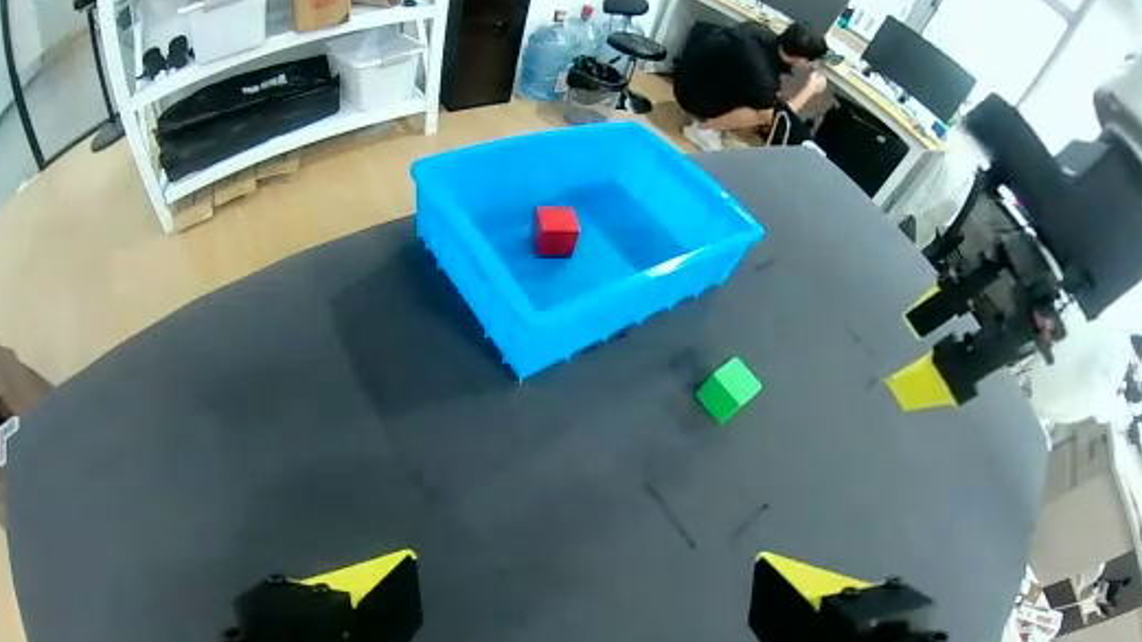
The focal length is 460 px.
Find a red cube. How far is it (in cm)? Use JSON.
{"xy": [557, 228], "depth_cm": 33.0}
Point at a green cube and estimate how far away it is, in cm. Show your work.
Location: (728, 388)
Endpoints: (706, 408), (751, 370)
Size in pixels = √((751 - 706)² + (408 - 370)²) = 59 px
Actual size ≈ 4.2 cm
Depth = focal length · actual size / size in pixels = 460 · 4.2 / 59 = 32.7 cm
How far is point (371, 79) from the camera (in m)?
1.216
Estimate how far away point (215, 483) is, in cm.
20.9
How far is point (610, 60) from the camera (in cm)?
181.9
